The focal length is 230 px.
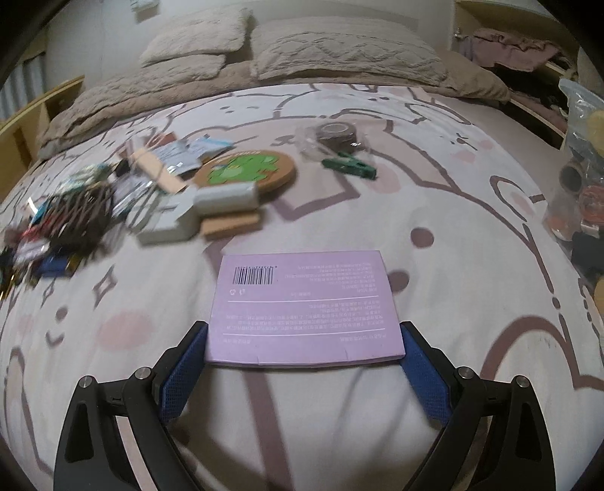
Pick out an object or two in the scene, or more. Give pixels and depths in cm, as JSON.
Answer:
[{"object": "green clip", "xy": [349, 166], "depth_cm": 20.2}, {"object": "flat purple box", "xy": [304, 306], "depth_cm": 11.2}, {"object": "green elephant coaster", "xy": [245, 172], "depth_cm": 19.3}, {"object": "bagged tape roll", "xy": [336, 132], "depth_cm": 22.2}, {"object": "white roll", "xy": [226, 198], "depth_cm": 15.1}]

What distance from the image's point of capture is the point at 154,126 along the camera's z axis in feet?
1.180

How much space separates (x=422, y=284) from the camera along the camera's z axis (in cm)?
12.5

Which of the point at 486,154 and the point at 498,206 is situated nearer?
the point at 498,206

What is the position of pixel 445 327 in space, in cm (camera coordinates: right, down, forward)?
(7.7, 3.6, 10.6)

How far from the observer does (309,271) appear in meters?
0.125

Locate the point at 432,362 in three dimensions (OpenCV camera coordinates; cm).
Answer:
(5.0, 4.0, 7.4)

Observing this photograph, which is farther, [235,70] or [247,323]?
[235,70]

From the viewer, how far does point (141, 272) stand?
0.133m

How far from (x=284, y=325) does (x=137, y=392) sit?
7.1 centimetres

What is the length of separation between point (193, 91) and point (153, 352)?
0.700 metres

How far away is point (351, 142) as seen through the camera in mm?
224

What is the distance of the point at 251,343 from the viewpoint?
3.93 inches

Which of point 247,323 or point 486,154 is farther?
point 486,154

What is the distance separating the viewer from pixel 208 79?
48.2 centimetres

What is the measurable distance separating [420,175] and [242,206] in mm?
176

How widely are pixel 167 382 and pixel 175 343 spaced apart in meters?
0.044

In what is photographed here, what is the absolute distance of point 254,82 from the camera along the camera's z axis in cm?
51.0
